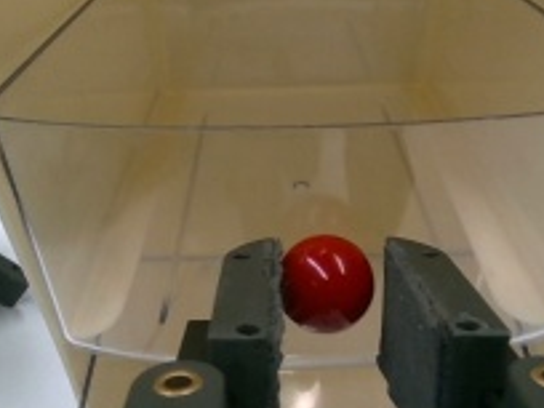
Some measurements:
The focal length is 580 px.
Distance of point (17,244) from the lens? (Unit: m) A rough figure will do.
Answer: 0.12 m
Is it point (4,236) or point (356,289) that's farther from the camera?
Answer: Point (4,236)
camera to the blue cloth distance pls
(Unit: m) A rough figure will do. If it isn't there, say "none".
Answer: none
How far is the red knob at pixel (329,284) located from point (404,49)? (Unit: m) A rough figure will do. If it isn't there, say "none".
Answer: 0.20 m
